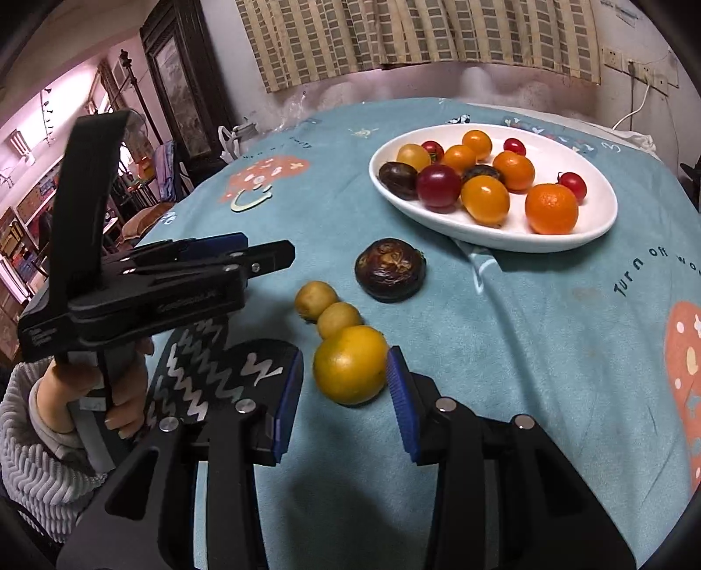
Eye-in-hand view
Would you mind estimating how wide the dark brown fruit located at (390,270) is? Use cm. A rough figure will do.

Around 4 centimeters, I'd say.

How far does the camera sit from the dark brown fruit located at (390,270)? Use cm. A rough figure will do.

I'd say 17 centimeters.

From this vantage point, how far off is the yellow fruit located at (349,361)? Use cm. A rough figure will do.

About 12 centimeters from the camera.

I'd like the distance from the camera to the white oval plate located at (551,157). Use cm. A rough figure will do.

Its depth is about 23 centimeters.

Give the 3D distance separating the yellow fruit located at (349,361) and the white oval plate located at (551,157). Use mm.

329 millimeters

